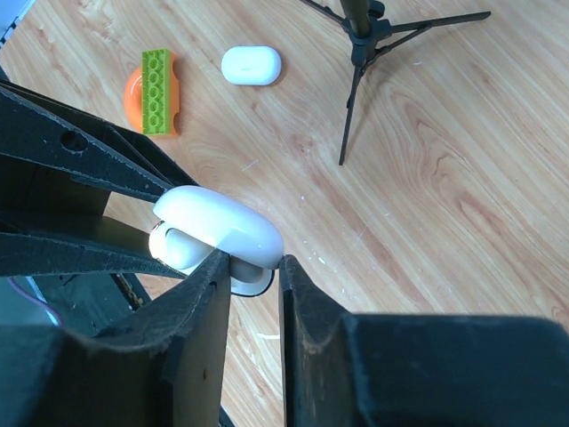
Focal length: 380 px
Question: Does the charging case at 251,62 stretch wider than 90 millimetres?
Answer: No.

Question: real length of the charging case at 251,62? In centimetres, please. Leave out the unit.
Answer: 6.7

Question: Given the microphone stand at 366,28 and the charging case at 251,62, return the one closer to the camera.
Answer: microphone stand

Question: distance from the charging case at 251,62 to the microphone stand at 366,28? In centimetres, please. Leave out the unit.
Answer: 14.1

